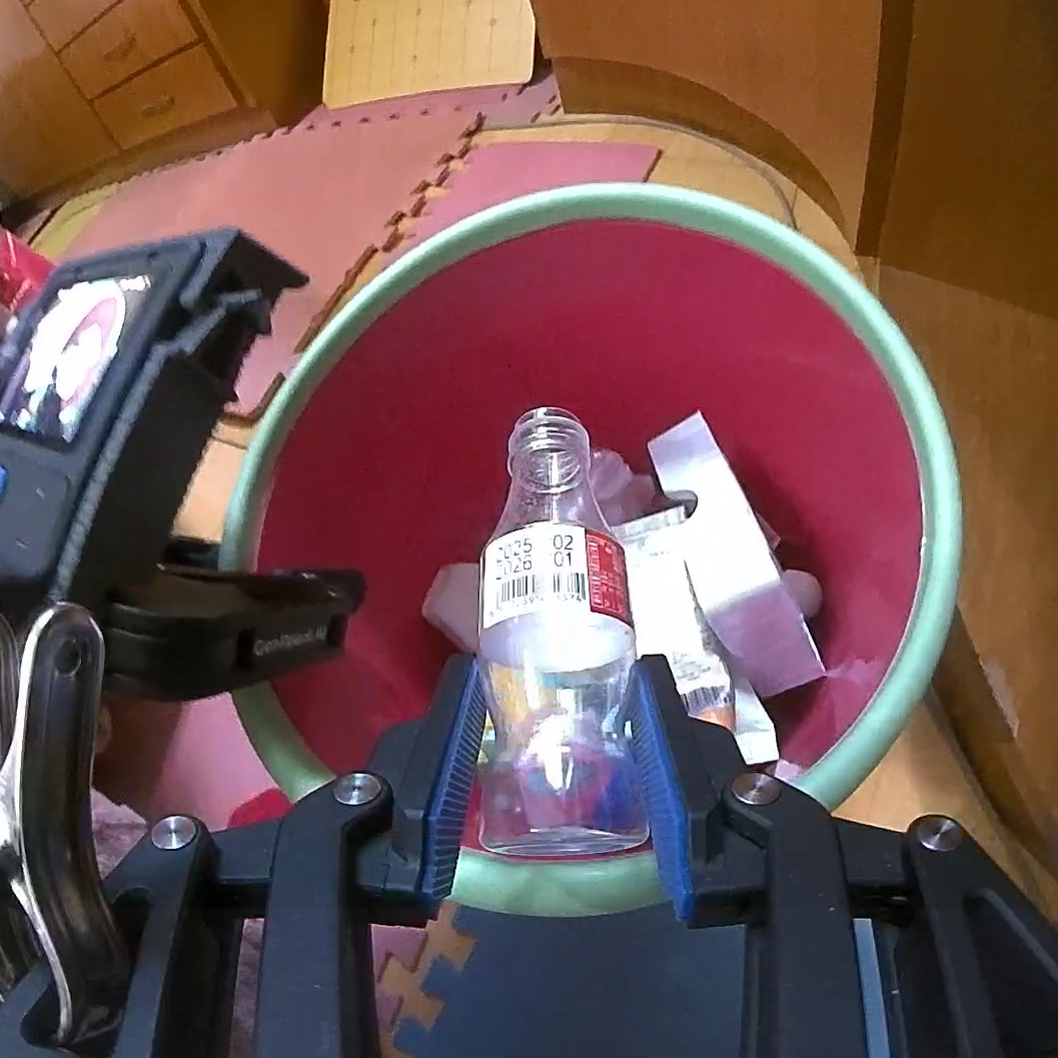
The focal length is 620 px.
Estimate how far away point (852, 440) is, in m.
0.212
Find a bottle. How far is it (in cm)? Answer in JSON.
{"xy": [554, 643], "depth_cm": 11.0}
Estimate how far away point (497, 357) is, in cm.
28.0
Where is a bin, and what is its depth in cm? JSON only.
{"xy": [936, 482], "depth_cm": 15.4}
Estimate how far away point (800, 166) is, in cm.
55.2
